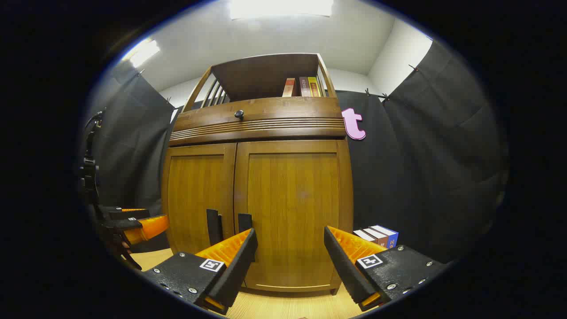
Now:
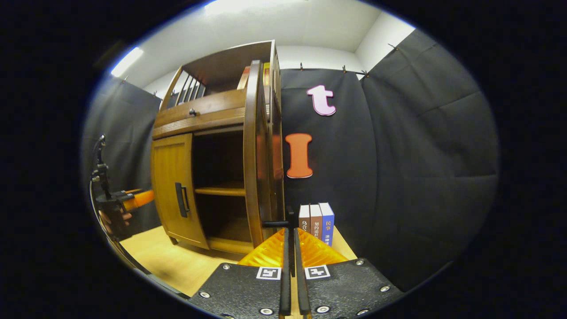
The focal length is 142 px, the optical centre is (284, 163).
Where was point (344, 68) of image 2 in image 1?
[367, 91]
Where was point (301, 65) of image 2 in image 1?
hidden
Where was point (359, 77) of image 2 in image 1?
[380, 100]
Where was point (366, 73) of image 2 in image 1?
[386, 96]
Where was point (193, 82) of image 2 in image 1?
[219, 91]
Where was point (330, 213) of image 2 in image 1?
[393, 233]
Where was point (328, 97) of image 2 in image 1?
[357, 121]
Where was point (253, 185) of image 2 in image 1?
moved
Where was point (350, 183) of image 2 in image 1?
[383, 206]
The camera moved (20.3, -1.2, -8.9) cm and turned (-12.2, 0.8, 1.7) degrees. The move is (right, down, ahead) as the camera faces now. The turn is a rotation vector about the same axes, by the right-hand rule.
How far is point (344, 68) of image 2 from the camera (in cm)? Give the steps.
In image 1: (367, 91)
Lens distortion: too large to triangulate
Depth by eye ≈ 92.8 cm
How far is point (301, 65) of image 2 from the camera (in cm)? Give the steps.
In image 1: hidden, so can't triangulate
Depth by eye ≈ 97.6 cm
